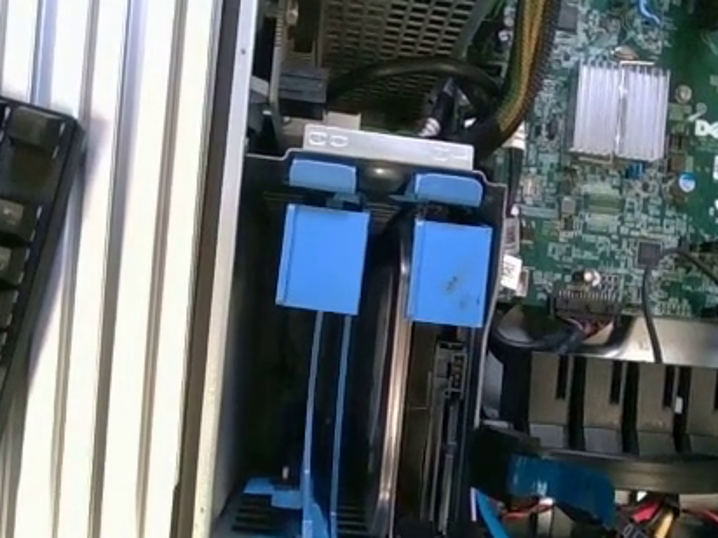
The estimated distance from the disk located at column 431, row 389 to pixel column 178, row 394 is 18.1 centimetres.
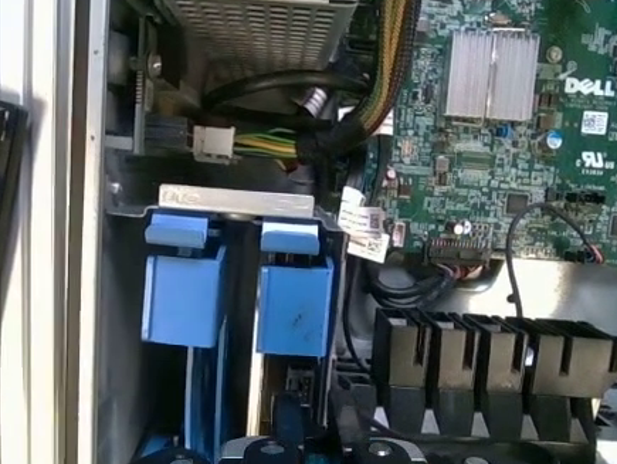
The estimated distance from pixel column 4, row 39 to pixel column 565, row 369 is 33.0 centimetres.
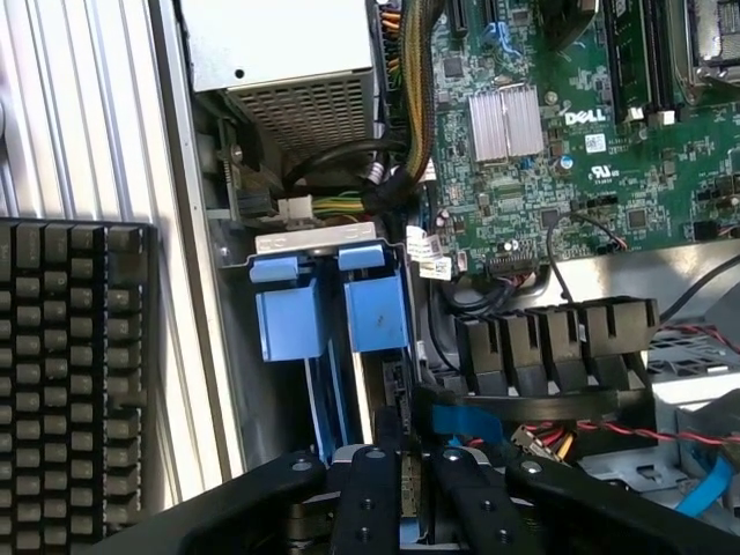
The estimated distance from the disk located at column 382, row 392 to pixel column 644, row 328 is 14.7 centimetres.
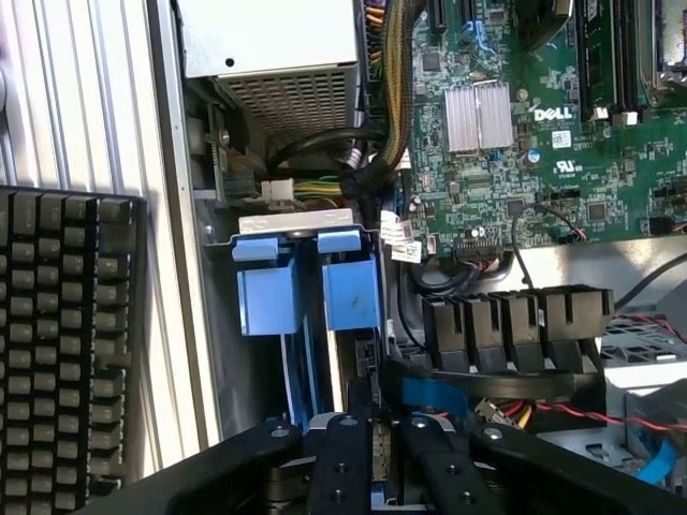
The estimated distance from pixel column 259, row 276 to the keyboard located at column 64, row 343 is 21.5 centimetres.
